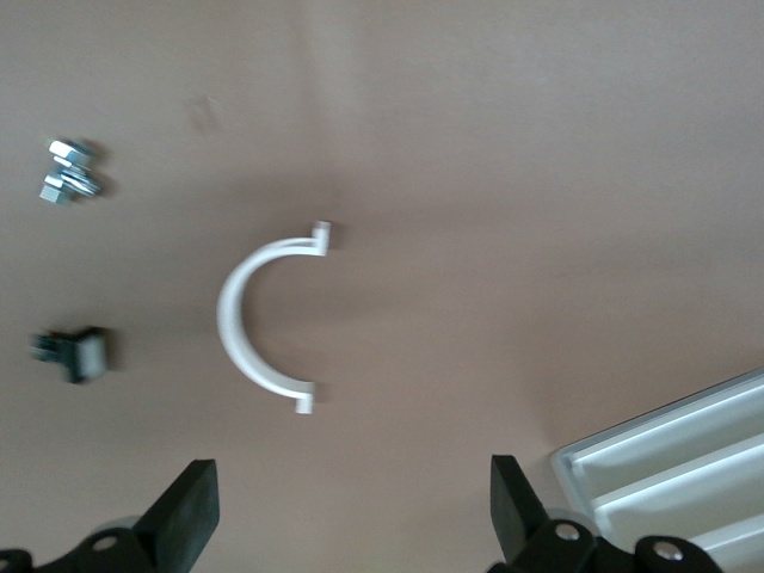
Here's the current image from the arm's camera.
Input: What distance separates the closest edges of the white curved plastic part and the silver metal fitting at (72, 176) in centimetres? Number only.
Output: 13.4
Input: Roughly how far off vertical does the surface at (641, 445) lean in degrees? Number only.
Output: 71
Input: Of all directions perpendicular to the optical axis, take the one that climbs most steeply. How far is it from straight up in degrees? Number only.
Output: 71
